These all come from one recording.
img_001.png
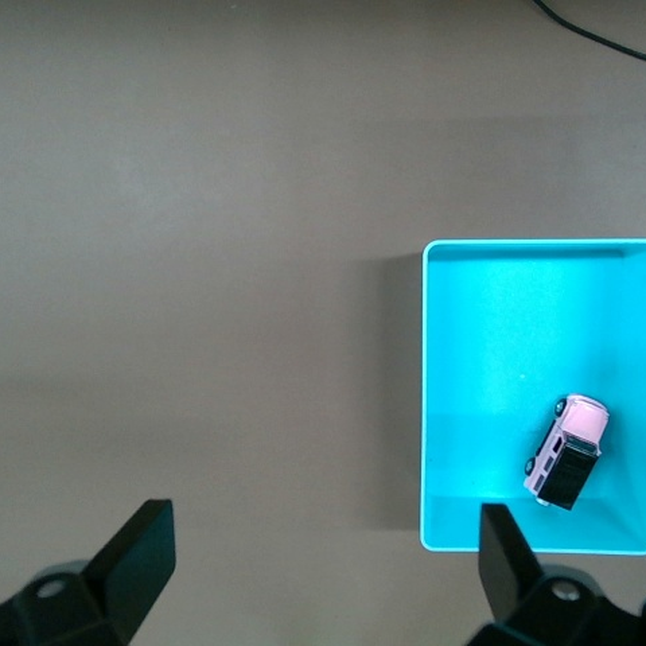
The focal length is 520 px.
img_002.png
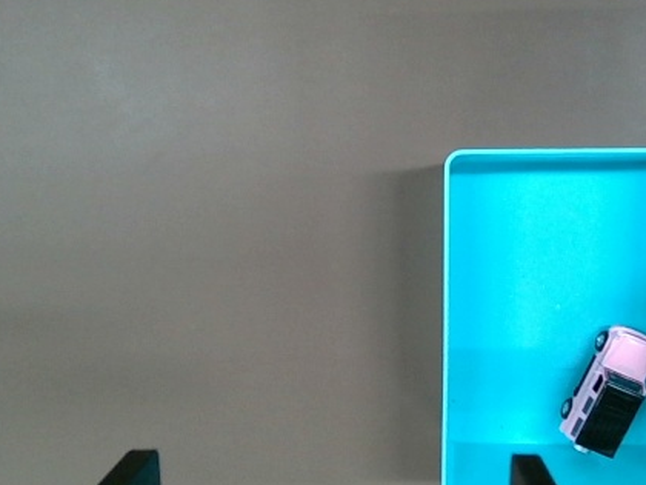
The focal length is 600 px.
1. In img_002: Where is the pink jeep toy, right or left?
Right
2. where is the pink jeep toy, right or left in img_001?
Right
